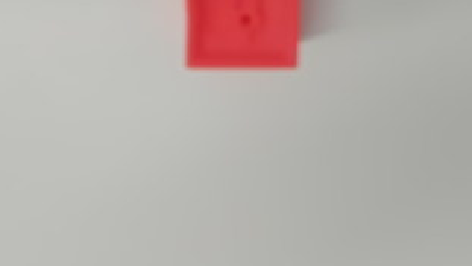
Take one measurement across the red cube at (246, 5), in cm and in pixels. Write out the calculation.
Real size ≈ 5.4 cm
Opposite edges: (185, 5), (301, 5)
Apparent size = 301 - 185 = 116 px
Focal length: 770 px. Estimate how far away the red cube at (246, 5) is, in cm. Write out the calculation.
Distance from the camera = focal length × real size / apparent size = 770 × 5.4 / 116 = 35.8 cm
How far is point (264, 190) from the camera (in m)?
0.439
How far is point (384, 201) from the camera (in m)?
0.439
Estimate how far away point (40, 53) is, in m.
0.418
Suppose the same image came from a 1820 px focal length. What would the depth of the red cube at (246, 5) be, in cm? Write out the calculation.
Distance from the camera = focal length × real size / apparent size = 1820 × 5.4 / 116 = 84.7 cm
